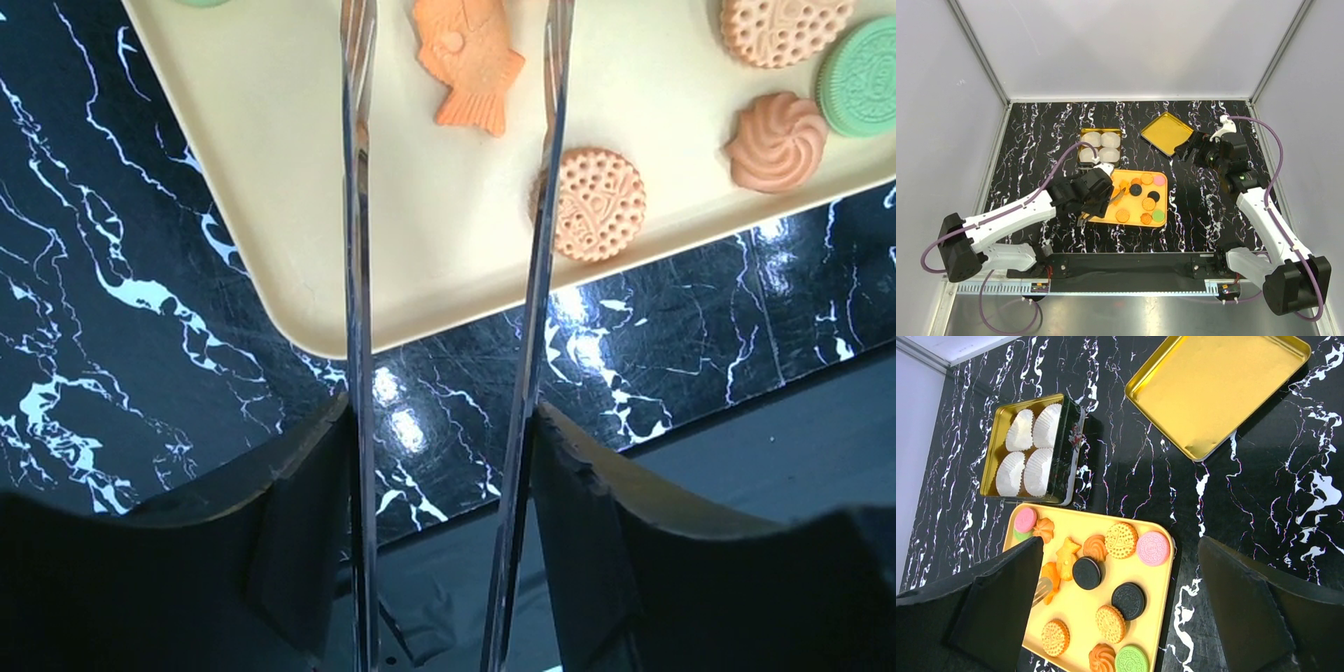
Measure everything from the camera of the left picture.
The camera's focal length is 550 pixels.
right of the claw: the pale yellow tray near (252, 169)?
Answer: Nope
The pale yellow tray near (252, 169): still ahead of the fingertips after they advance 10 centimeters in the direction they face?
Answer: Yep
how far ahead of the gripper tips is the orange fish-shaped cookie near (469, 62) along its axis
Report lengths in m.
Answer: The orange fish-shaped cookie near (469, 62): 0.139 meters.
